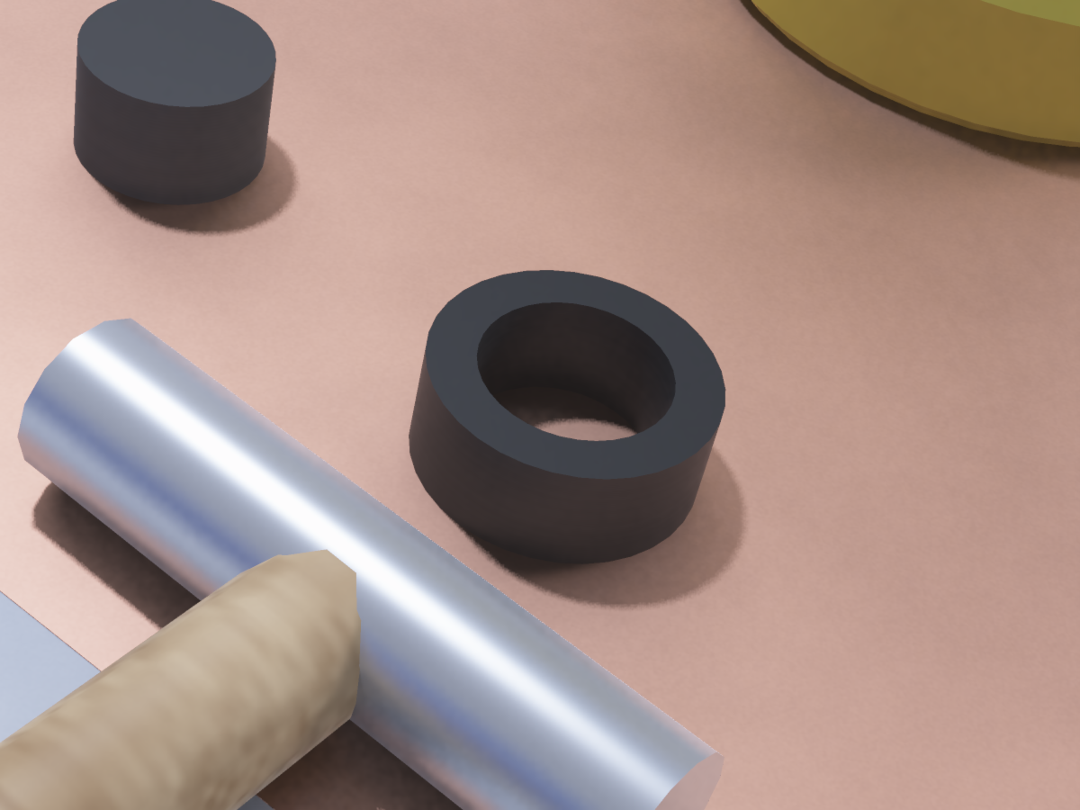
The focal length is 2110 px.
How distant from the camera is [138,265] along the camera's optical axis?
0.36 metres

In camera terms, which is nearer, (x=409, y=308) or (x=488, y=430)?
(x=488, y=430)

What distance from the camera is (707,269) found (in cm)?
38.9

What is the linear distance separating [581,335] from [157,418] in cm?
8.0

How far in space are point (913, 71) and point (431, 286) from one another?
0.12 metres

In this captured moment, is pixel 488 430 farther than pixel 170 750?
Yes

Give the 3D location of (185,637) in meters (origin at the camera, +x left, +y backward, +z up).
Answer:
(0.046, -0.273, -0.030)

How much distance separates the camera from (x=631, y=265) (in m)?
0.39

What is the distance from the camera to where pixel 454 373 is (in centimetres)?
32.8

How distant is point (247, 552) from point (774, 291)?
0.443 ft

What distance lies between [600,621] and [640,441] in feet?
0.09

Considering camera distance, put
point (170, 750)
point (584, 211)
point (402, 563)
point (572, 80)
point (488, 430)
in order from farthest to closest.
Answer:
point (572, 80) → point (584, 211) → point (488, 430) → point (402, 563) → point (170, 750)

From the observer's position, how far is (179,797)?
0.857 feet

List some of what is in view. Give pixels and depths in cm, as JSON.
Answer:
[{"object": "cylinder", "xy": [173, 99], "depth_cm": 36.2}]

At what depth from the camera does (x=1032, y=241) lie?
41.5cm

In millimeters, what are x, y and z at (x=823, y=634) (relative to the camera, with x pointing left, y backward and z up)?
(-44, -328, -36)

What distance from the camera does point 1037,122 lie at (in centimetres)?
43.2

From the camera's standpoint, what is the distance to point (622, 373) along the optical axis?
13.82 inches
